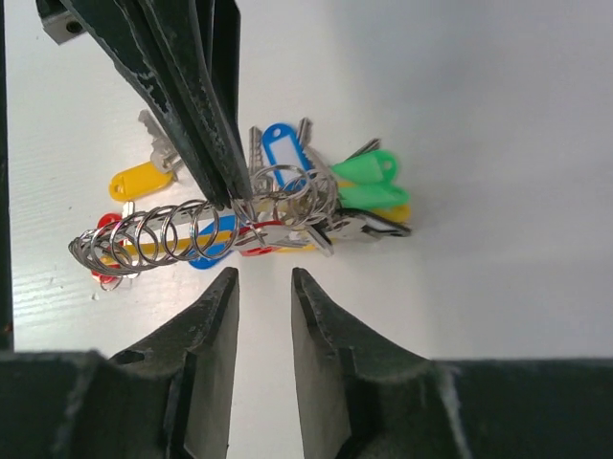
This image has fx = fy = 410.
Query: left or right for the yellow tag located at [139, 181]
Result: Left
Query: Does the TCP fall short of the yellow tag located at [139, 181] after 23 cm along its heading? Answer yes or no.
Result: No
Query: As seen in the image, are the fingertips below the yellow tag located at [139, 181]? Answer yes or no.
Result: Yes
